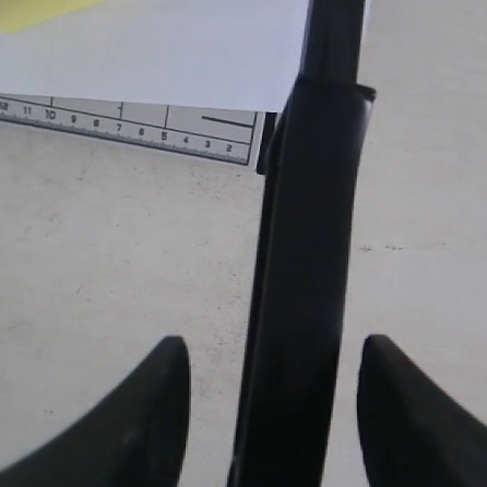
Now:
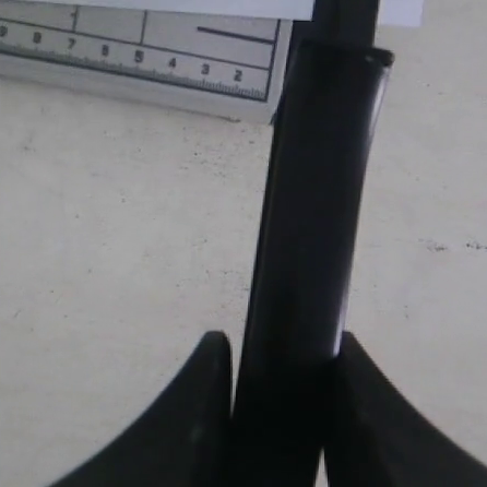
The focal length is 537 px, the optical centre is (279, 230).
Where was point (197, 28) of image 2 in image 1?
[202, 117]
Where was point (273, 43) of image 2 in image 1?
[252, 127]
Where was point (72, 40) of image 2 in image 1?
[119, 125]
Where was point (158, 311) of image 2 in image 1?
[175, 289]
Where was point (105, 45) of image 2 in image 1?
[141, 128]
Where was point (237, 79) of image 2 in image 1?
[228, 150]
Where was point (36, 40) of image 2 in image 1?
[96, 125]
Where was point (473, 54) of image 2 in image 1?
[396, 114]
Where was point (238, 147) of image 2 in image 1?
[229, 178]
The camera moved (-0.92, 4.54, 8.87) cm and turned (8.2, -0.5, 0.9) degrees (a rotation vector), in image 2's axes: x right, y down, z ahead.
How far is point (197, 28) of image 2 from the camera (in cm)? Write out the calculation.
In image 1: (202, 117)
Lens distortion: small
Corrected for the turn = (202, 117) rotated by (-8.2, 0.5, -0.9) degrees = (207, 197)
Parallax in y = 197 - 28 = 169 px
Pixels from centre = 197 - 230 = -33 px
Depth = (focal length * move down - pixels from centre * move ahead) / parallax = (537 * 4.54 - (-33) * 8.87) / 169 = (2437.98 - (-292.71)) / 169 = 2730.69 / 169 = 16.2 cm
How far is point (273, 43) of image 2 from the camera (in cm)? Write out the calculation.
In image 1: (252, 127)
Lens distortion: small
Corrected for the turn = (252, 127) rotated by (-8.2, 0.5, -0.9) degrees = (256, 205)
Parallax in y = 205 - 43 = 162 px
Pixels from centre = 205 - 230 = -25 px
Depth = (focal length * move down - pixels from centre * move ahead) / parallax = (537 * 4.54 - (-25) * 8.87) / 162 = (2437.98 - (-221.75)) / 162 = 2659.73 / 162 = 16.4 cm
